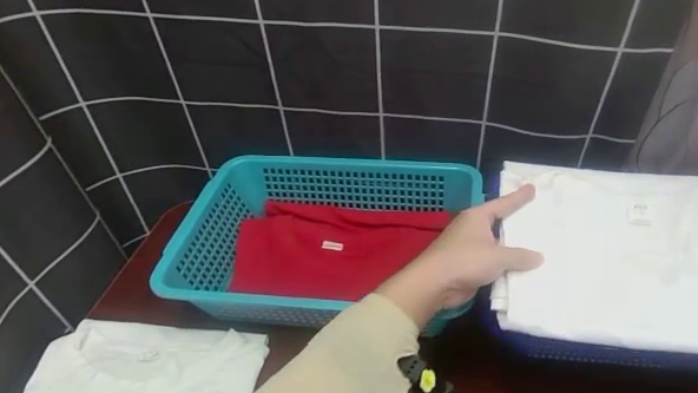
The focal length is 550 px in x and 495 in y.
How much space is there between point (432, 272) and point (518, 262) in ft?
0.29

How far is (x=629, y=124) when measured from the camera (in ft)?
1.98

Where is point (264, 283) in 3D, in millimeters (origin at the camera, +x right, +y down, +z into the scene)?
(-101, 118, 689)

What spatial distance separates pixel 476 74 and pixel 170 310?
48.2cm

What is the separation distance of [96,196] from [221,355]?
1.002 feet

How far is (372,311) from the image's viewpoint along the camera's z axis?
16.69 inches

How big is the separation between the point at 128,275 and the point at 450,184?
43.6 cm

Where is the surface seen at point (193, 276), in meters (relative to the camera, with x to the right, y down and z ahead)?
(-0.179, 0.103, 0.666)

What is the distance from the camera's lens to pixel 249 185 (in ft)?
2.52

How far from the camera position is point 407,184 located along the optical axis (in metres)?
0.74

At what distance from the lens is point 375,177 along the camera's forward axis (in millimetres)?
748

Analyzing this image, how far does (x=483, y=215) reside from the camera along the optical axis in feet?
1.59

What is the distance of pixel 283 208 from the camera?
0.79 meters

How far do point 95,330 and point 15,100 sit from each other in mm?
288

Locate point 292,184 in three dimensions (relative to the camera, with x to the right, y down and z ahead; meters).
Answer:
(-0.077, -0.019, 0.781)

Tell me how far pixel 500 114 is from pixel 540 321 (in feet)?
0.94

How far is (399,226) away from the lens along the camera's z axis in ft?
2.48

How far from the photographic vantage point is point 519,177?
53.0 cm
